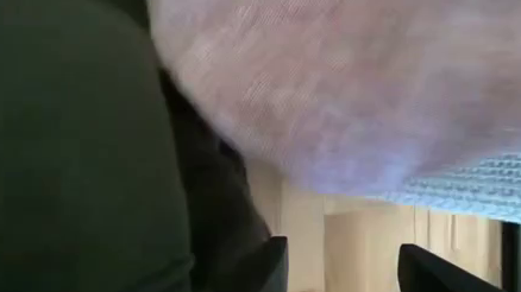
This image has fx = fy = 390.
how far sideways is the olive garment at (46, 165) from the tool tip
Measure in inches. left: 3.0
